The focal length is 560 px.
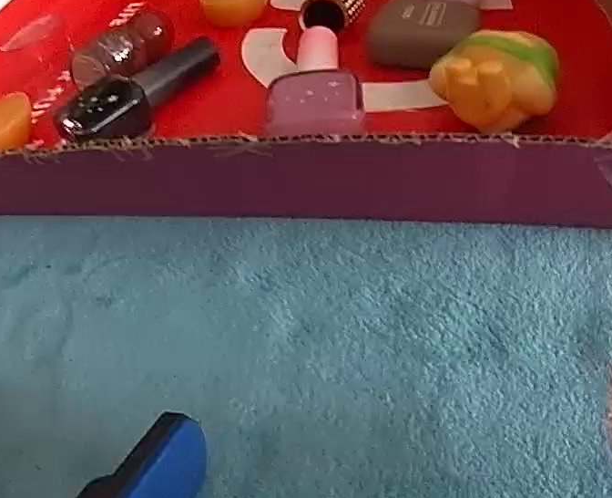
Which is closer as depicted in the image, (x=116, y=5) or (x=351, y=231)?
(x=351, y=231)

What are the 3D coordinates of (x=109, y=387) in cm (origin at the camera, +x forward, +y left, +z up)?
(14.7, 5.6, -3.7)

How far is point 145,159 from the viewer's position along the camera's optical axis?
0.15 m

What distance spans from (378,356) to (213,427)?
0.05 m

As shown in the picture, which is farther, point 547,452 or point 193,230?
point 193,230

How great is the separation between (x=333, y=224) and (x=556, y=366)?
8.1 cm

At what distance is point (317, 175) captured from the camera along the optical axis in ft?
0.50

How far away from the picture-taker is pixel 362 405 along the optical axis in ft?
0.43

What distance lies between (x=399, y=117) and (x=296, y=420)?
12.2cm

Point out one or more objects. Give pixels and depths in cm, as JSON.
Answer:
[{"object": "teal blanket", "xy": [432, 353], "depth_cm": 13.9}]

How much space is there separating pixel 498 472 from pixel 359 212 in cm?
8.8

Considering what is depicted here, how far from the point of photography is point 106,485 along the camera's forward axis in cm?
8.7

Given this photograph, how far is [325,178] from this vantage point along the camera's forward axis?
15.4cm

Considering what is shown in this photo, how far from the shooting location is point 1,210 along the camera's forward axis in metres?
0.20

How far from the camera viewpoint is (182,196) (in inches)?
6.87

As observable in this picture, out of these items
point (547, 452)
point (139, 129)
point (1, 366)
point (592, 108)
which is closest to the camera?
point (547, 452)

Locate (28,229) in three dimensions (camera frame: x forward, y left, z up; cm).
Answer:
(20.0, 11.0, 0.8)

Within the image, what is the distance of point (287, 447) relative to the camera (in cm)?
12.8
